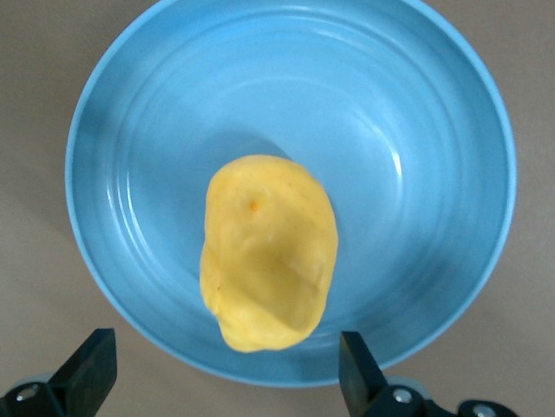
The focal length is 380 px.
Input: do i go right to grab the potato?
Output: Yes.
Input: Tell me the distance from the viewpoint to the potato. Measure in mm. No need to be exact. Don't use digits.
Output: One hundred fifty millimetres.
